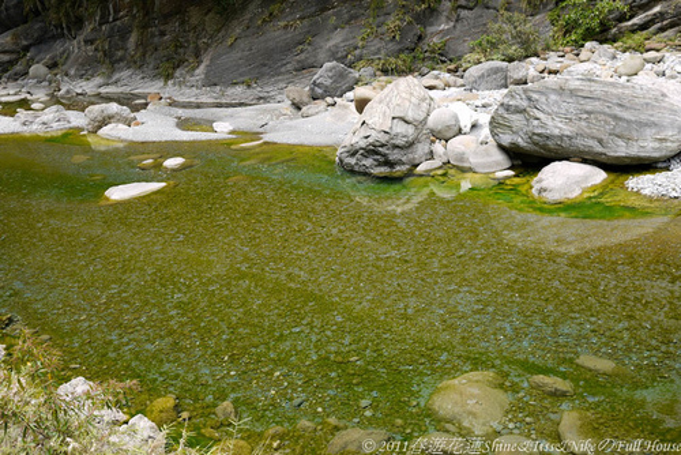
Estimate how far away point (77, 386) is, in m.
4.111
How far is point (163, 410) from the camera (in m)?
4.090
